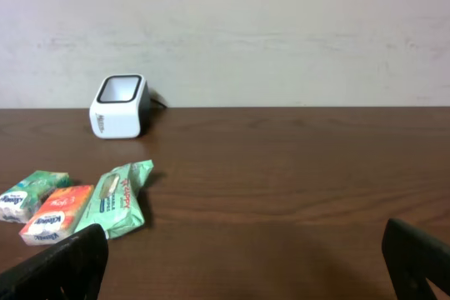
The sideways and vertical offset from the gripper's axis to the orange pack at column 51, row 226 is 0.198 m left and 0.119 m down.
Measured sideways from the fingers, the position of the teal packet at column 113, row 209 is 0.138 m left.
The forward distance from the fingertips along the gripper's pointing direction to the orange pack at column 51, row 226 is 0.148 m.
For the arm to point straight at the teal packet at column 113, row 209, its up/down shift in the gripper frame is 0.109 m down.
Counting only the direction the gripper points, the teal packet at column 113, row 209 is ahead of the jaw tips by 0.165 m.
